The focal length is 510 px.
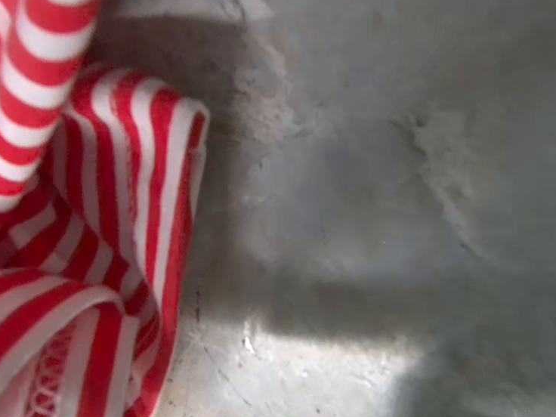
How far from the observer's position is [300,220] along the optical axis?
0.324 ft

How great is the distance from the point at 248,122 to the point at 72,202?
0.145 ft

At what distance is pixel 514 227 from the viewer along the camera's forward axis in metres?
0.085

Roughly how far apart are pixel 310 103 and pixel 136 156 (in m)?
0.035

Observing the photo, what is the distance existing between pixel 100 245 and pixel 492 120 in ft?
0.261

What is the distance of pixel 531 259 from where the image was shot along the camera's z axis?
8.5 centimetres

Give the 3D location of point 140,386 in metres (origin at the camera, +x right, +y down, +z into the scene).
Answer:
(-0.031, 0.037, 0.111)

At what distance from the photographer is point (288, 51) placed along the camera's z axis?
90mm

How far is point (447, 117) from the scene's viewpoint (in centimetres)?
8.4

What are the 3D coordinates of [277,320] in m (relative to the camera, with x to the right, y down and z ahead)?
(-0.001, 0.022, 0.108)

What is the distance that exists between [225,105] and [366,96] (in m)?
0.027

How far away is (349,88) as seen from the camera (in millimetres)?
88

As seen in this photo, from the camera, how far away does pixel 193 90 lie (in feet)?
0.325

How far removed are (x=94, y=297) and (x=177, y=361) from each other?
0.117 feet

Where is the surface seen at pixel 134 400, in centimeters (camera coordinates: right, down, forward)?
(-3.2, 3.9, 11.1)

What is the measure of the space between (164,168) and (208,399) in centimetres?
5.8

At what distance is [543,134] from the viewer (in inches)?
3.12

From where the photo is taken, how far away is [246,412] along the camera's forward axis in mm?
119

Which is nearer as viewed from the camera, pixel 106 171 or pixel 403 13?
pixel 403 13
